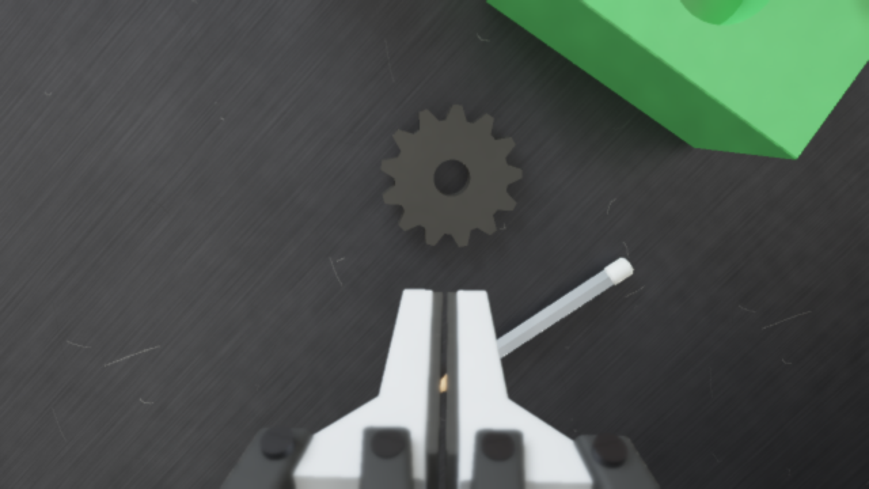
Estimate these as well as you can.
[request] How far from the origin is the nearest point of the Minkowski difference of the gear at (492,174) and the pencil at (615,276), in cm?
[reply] 4.3
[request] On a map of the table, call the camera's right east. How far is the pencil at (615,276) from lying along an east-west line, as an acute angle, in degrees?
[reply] 34
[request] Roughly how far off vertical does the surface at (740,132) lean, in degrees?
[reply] 0
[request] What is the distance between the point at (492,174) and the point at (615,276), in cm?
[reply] 7.1
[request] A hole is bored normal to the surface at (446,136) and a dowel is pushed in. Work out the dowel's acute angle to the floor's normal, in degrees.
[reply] 0
